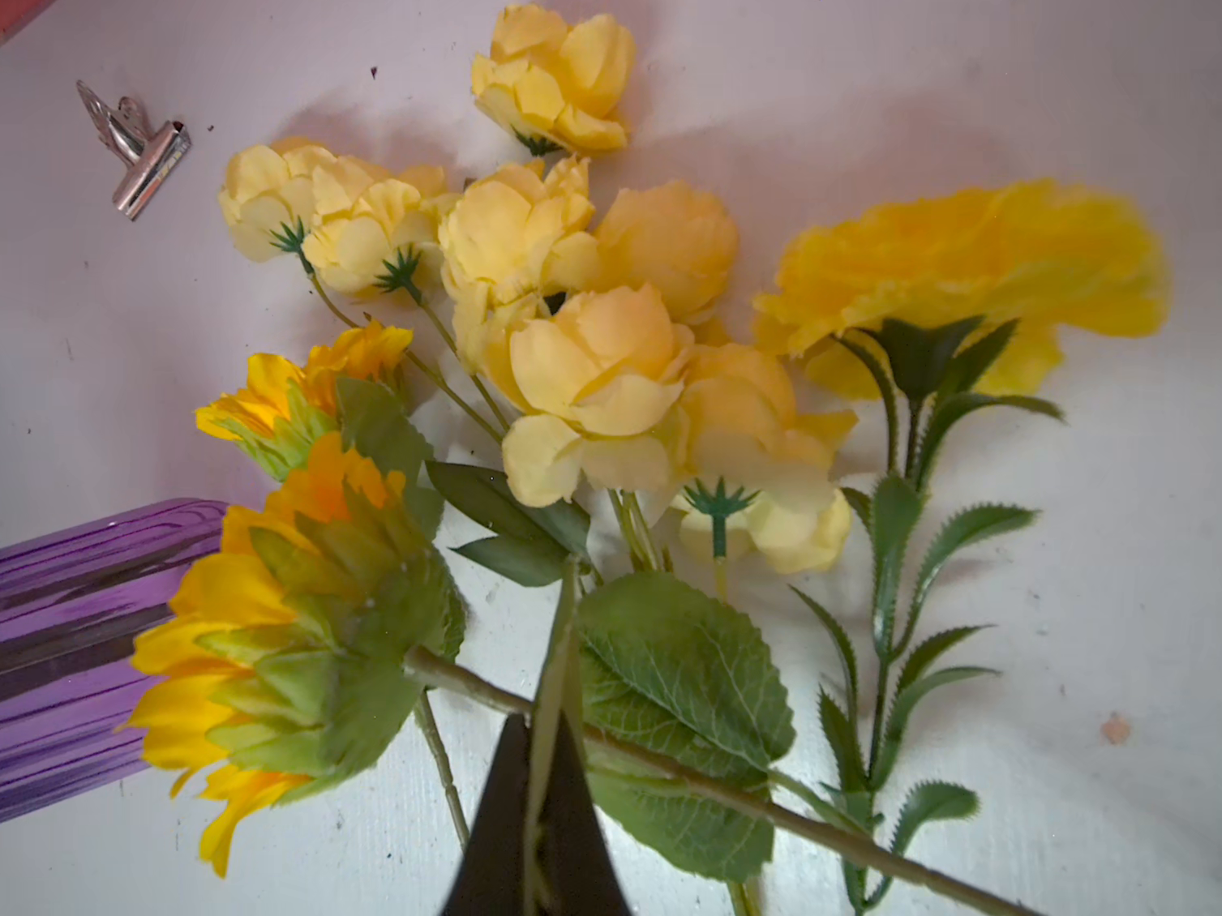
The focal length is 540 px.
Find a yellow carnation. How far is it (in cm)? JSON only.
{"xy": [548, 87], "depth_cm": 16.5}
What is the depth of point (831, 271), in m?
0.120
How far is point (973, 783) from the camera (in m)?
0.155
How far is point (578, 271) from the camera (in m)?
0.158
